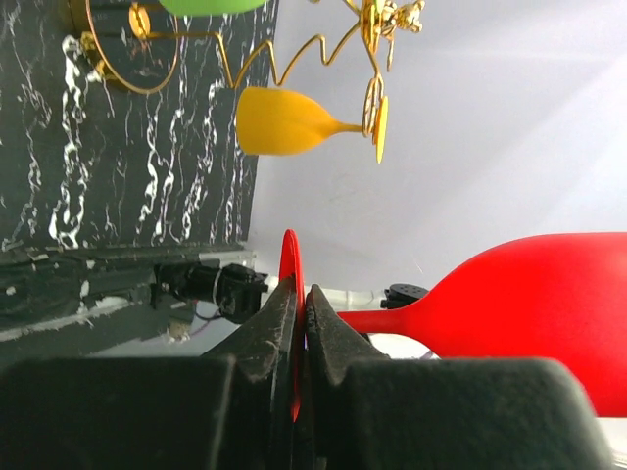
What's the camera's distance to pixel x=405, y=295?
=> 56.9 cm
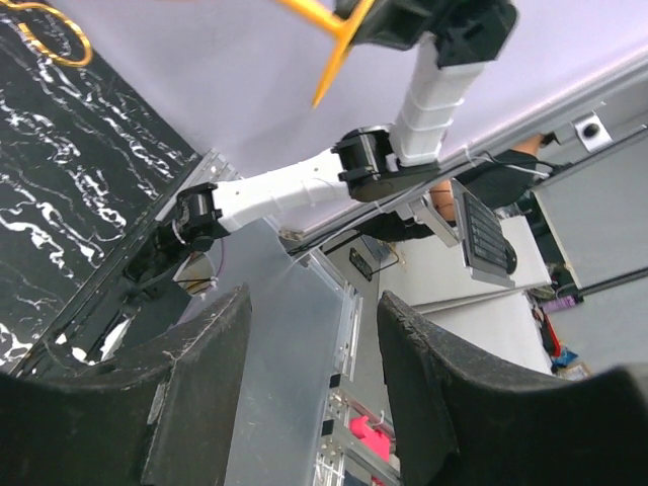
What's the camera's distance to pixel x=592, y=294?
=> 256.4 cm
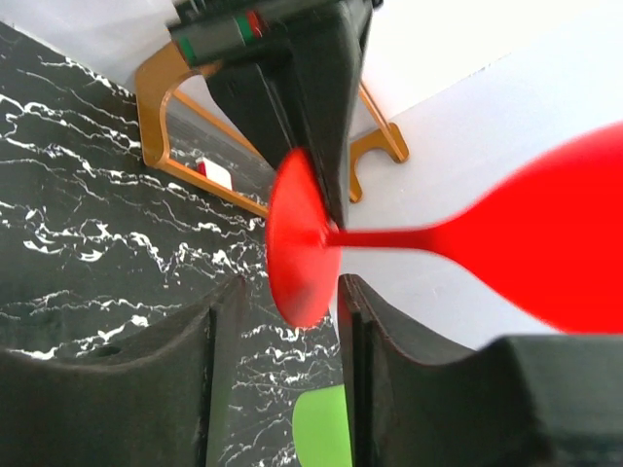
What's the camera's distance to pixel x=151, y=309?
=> 45.4 cm
